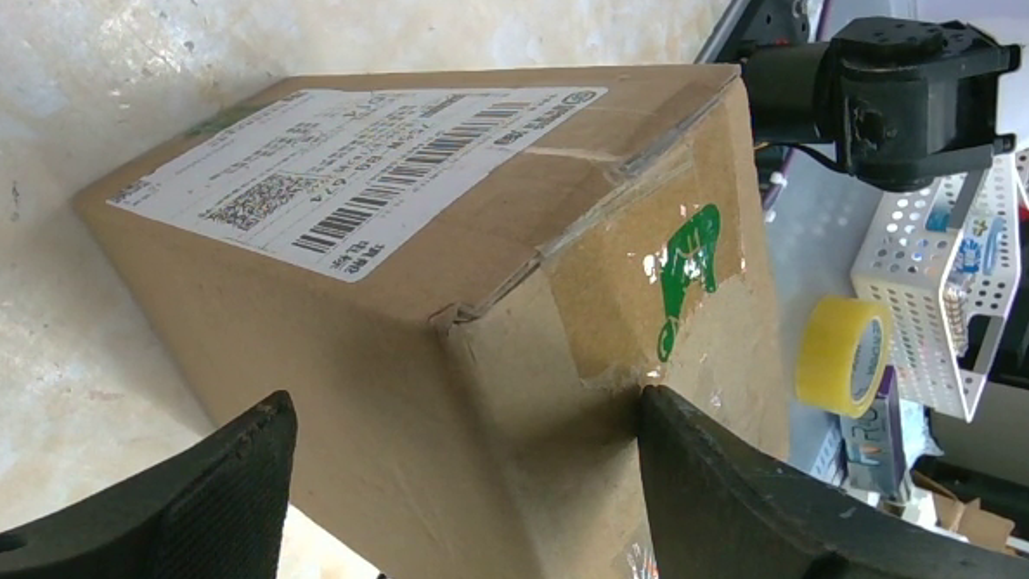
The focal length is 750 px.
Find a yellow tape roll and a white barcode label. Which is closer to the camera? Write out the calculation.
Yellow tape roll: pixel (847, 333), depth: about 65.0 cm
White barcode label: pixel (321, 179), depth: about 17.6 cm
Comparison: 17.6 < 65.0
Closer: white barcode label
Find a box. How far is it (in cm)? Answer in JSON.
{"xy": [449, 252], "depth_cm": 12.8}
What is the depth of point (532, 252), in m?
0.12
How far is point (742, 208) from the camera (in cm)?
16.4
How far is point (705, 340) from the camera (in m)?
0.16
